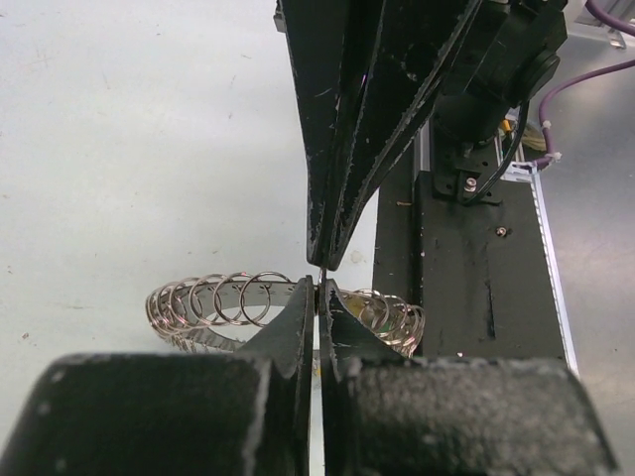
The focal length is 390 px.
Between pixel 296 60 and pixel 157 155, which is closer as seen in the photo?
pixel 296 60

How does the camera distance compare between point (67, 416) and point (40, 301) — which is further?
point (40, 301)

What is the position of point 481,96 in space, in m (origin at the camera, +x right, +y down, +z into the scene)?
(0.150, -0.135, 0.359)

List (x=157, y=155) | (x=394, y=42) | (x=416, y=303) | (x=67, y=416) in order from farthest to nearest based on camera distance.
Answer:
(x=157, y=155)
(x=416, y=303)
(x=394, y=42)
(x=67, y=416)

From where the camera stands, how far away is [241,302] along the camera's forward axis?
0.529 ft

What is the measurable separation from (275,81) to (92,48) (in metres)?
0.215

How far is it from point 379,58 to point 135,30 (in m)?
0.493

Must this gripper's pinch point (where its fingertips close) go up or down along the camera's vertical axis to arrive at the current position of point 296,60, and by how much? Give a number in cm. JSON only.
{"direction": "up", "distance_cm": 6.6}

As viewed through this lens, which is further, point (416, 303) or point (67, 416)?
point (416, 303)

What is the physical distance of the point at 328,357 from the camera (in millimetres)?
78

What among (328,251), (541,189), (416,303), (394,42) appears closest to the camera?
(394,42)

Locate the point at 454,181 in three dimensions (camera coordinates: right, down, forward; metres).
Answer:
(0.133, -0.059, 0.385)

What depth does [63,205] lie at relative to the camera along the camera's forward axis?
0.333m

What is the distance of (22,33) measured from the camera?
444 mm

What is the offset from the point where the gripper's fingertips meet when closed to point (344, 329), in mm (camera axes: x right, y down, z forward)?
(8, 4, -55)

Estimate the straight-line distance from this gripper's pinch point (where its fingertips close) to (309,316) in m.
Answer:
0.044

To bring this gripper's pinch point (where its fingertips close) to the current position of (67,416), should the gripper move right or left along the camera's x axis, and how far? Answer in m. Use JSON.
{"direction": "left", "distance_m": 0.019}

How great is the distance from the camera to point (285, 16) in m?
0.097

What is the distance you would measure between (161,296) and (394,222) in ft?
0.803

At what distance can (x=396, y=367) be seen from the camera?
34 millimetres

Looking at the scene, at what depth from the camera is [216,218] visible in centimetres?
34.3

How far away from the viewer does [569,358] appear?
1.014 feet

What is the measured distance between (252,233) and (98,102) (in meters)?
0.228

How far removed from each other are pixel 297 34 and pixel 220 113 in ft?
1.109

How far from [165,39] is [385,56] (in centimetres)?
46.9

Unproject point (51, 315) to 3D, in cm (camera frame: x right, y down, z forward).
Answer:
(-20.0, 5.5, 28.4)

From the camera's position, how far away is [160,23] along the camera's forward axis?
481mm
